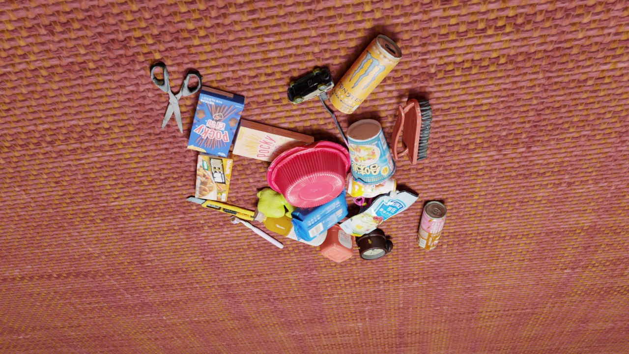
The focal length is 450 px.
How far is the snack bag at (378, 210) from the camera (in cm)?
111.8
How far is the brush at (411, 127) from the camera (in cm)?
90.0
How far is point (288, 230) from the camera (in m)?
1.104
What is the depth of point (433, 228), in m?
1.135
